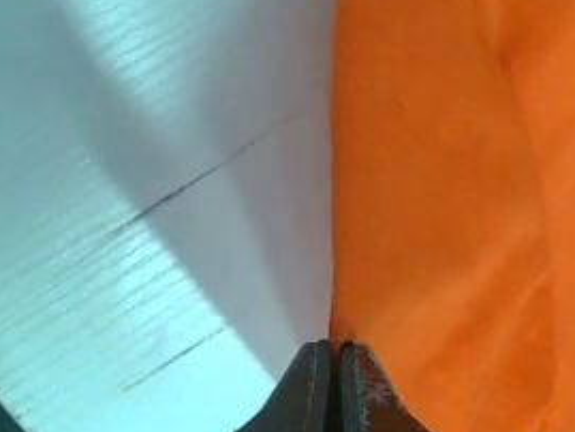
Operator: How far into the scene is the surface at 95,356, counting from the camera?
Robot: 8.7 in
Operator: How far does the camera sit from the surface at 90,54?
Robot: 7.9 in
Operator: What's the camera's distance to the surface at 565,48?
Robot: 8.8 in
